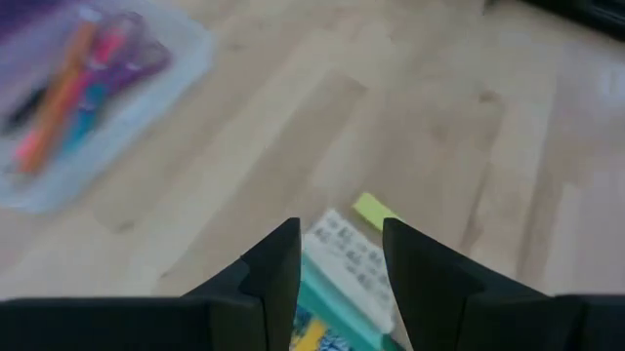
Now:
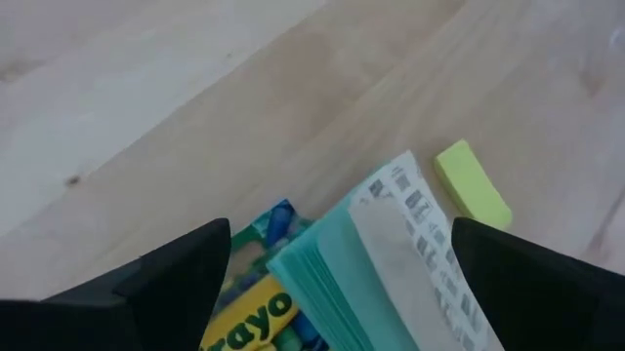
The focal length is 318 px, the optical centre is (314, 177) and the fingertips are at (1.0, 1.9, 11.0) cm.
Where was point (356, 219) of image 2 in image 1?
[313, 257]
